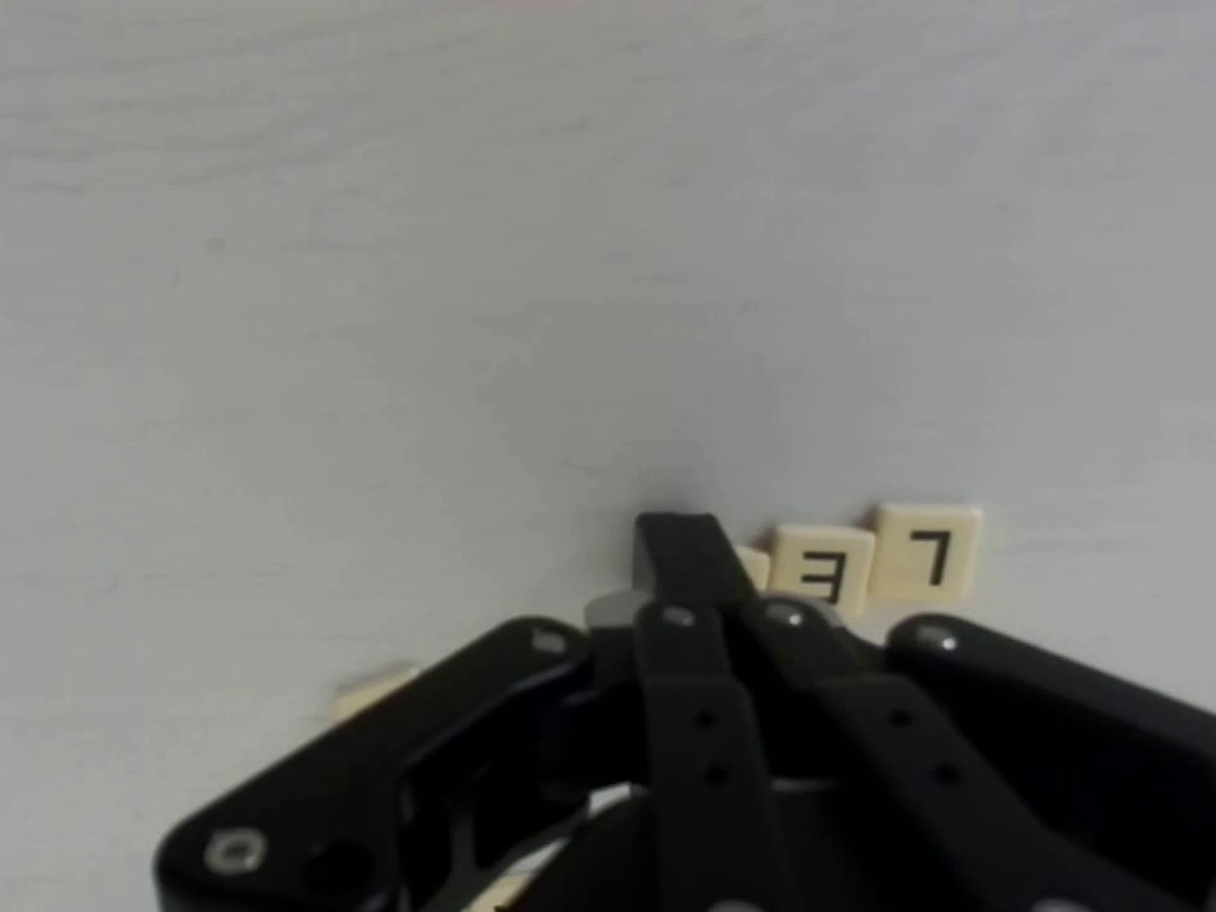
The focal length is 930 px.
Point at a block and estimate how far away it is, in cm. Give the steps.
Location: (924, 568)
Edges: (877, 550), (976, 557)
Size in the image = √((976 - 877)² + (557 - 550)²) = 99 px
Physical size ≈ 1.9 cm
Depth = focal length × physical size / size in the image = 930 × 1.9 / 99 = 17.8 cm
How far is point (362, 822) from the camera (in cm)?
9.0
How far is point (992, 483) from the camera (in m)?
0.17
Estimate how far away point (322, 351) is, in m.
0.16
